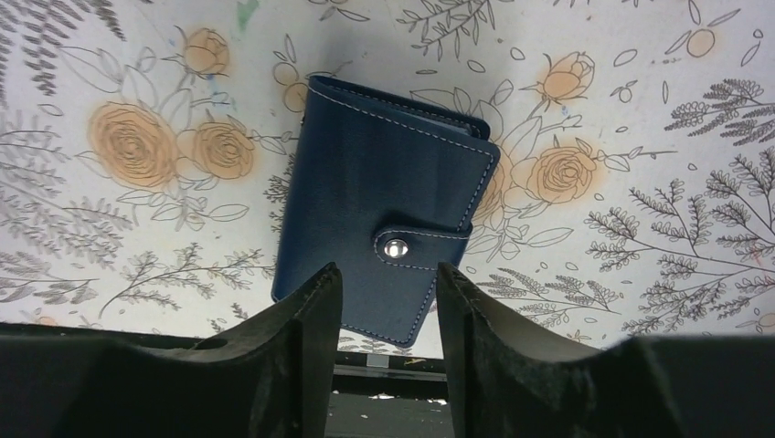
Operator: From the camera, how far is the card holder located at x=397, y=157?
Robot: 15.1 cm
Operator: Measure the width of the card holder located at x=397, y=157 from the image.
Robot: 7.7 cm
